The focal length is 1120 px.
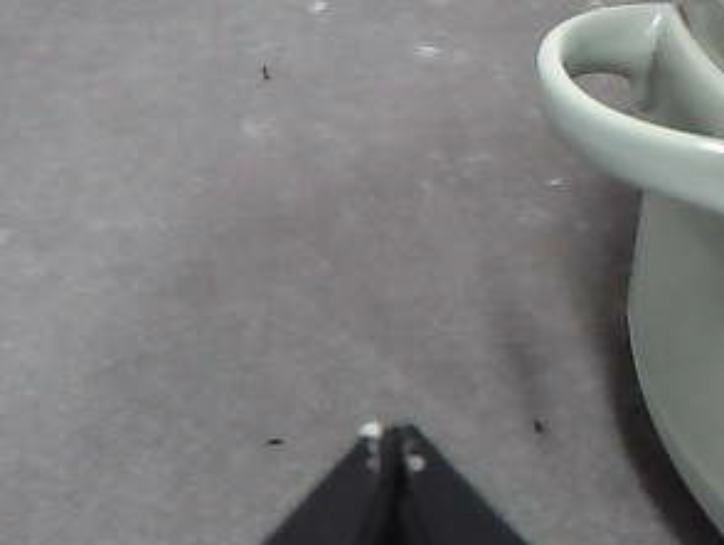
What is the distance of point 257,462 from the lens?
1.002 feet

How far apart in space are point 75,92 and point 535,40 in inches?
8.47

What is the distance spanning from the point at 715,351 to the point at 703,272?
1.7 centimetres

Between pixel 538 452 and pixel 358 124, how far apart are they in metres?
0.202

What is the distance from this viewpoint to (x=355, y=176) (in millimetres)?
430

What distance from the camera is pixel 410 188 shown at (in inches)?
16.56

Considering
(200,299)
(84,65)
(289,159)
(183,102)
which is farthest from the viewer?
(84,65)

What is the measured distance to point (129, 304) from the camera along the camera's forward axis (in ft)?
1.210

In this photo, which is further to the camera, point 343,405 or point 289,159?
point 289,159

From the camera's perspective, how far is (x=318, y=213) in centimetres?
40.9

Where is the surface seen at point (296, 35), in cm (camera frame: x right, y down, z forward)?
(-3.2, -11.6, 54.6)

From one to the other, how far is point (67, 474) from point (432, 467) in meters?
0.209

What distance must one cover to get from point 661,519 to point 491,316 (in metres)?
0.092

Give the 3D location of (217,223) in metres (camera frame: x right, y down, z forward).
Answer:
(-0.052, -0.018, 0.407)

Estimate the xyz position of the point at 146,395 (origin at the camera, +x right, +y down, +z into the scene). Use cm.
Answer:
(-6.3, 3.6, 33.1)

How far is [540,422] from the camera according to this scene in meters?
0.313

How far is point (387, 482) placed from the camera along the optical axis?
0.113 m

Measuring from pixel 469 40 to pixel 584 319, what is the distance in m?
0.224

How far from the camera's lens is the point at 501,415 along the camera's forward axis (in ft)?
1.038

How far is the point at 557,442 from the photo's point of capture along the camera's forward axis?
306 millimetres

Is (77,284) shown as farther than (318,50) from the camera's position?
No

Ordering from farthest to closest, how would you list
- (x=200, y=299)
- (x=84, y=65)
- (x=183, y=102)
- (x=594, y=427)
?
(x=84, y=65) → (x=183, y=102) → (x=200, y=299) → (x=594, y=427)

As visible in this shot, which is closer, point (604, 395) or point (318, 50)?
point (604, 395)
